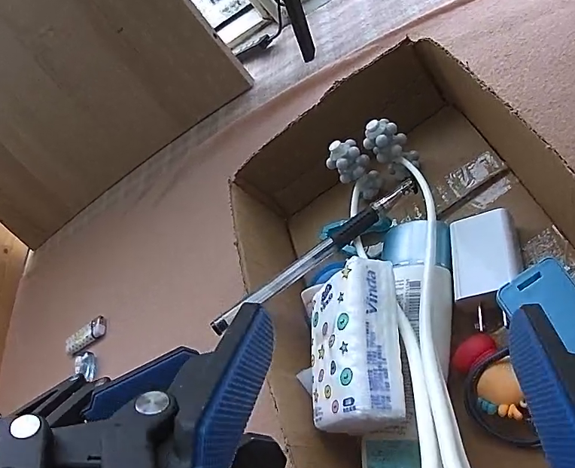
Q1. Between the lighter at (86, 332) and the white Vinda tissue pack at (361, 347), what's the distance?
A: 62.8 centimeters
B: 25.7 centimeters
C: 40.2 centimeters
A1. C: 40.2 centimeters

Q2. The spot at pixel (14, 197) vs the lighter at (86, 332), which is nearer the lens?
A: the spot at pixel (14, 197)
B: the lighter at (86, 332)
A2. B: the lighter at (86, 332)

Q3. Tell me: the white looped massager at (440, 385) or the wooden board at (49, 46), which is nearer the camera?
A: the wooden board
B: the white looped massager
A3. B: the white looped massager

Q4. Is the camera closer to the white Vinda tissue pack at (361, 347) than to the spot at pixel (215, 155)?
A: Yes
B: No
A4. A: Yes

Q5. Depth of the spot at pixel (184, 273) from the viewer?
A: 30.2 centimeters
B: 43.0 centimeters
A5. B: 43.0 centimeters

Q6. What's the extra depth of the spot at pixel (202, 47) beyond the spot at pixel (572, 142)?
A: 44.2 centimeters
B: 24.9 centimeters
A6. B: 24.9 centimeters

Q7. Is it the case that the spot at pixel (206, 242) is closer to the camera than the spot at pixel (357, 370)?
A: No
B: Yes
A7. A: No

